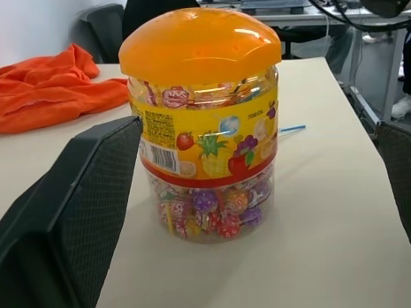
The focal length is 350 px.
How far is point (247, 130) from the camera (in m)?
0.269
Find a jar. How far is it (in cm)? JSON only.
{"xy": [202, 133], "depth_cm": 26.4}
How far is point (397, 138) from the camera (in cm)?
9.2
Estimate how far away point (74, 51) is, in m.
0.757
